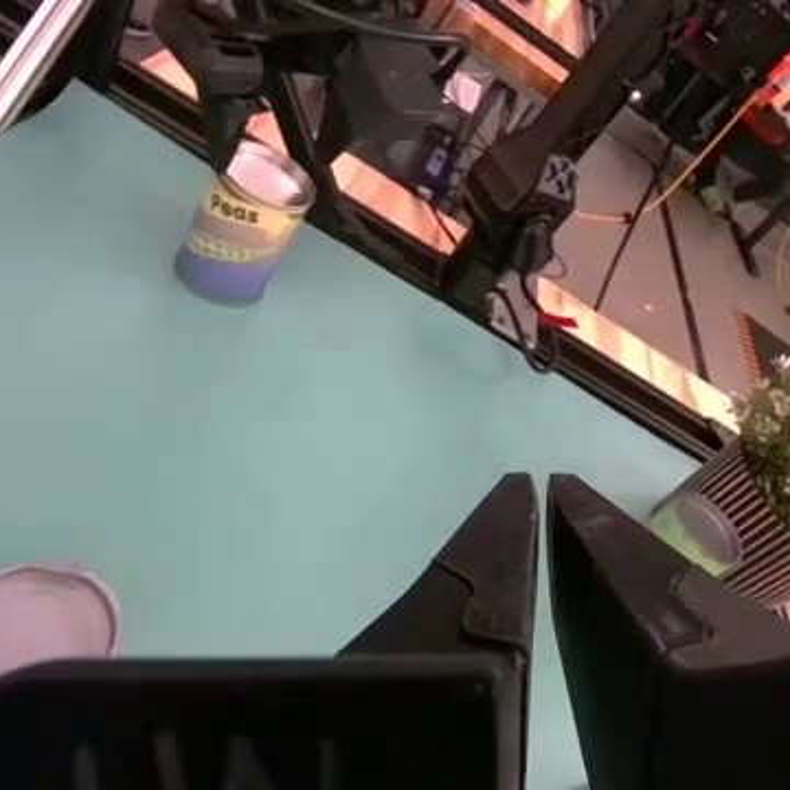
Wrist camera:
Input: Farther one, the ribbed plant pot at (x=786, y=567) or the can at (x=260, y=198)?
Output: The farther one is the ribbed plant pot.
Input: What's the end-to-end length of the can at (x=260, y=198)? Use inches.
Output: Looks like 4.6 inches.
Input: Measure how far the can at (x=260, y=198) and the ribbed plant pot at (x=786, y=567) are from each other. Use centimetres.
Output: About 47.1 centimetres apart.
